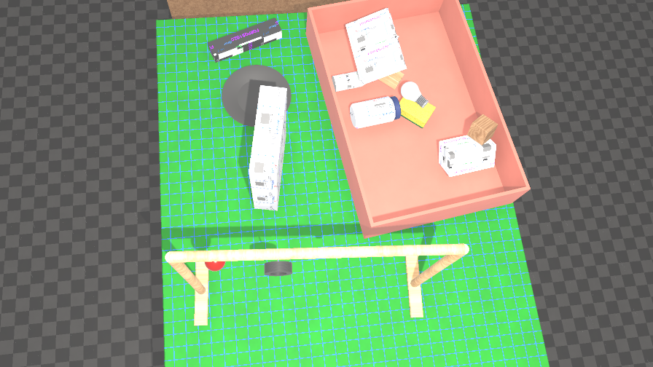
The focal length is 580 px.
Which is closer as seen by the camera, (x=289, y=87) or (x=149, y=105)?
(x=289, y=87)

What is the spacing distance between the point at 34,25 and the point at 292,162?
174.6 centimetres

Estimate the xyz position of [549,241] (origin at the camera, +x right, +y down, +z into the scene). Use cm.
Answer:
(93.8, 24.3, 242.9)

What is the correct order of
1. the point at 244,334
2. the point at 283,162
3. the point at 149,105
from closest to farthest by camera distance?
the point at 244,334, the point at 283,162, the point at 149,105

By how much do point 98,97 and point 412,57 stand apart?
4.928ft

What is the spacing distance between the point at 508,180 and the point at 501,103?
1.252m

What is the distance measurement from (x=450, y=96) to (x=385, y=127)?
0.209 meters

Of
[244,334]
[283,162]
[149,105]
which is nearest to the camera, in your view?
[244,334]

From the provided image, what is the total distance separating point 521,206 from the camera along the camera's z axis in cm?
246.9

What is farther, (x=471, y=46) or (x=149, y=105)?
(x=149, y=105)

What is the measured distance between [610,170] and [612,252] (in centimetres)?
37.0

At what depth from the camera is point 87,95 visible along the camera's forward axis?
8.140 ft

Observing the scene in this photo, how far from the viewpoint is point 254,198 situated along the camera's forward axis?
1.357 meters

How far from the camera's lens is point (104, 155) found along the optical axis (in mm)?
2402

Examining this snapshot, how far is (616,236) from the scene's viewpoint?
8.067 feet

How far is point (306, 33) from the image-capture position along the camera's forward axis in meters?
1.596

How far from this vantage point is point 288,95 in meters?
1.529

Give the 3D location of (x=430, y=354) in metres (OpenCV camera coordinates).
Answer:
(0.244, 0.402, 1.360)

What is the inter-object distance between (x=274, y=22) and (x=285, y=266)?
2.581 ft

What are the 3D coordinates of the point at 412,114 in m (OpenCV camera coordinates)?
(0.226, -0.180, 1.511)

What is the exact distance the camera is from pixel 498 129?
1.461 m

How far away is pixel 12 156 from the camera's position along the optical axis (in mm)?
2371
